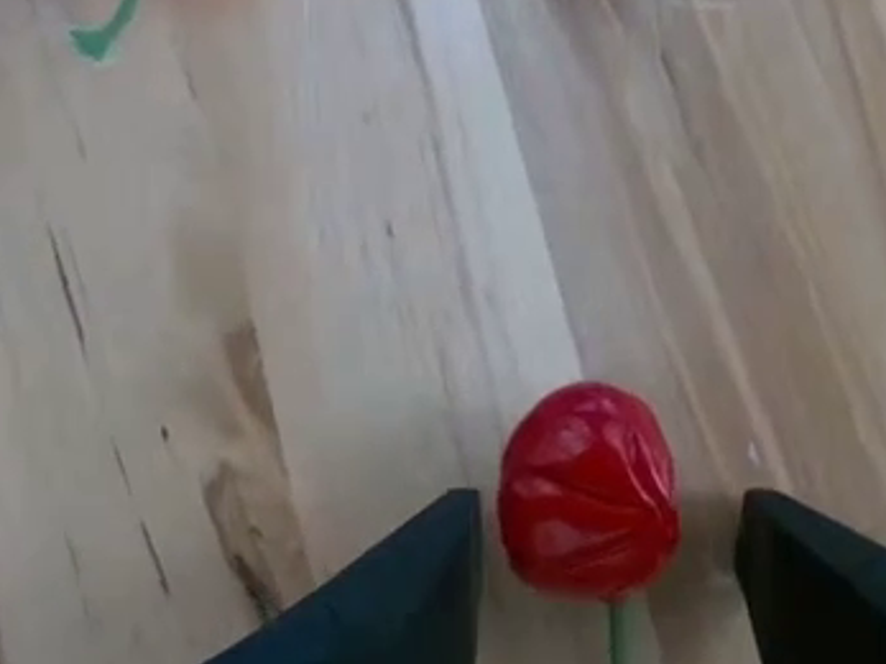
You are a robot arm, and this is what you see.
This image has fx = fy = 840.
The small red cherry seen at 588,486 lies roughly 1.5 cm from the fingertips.
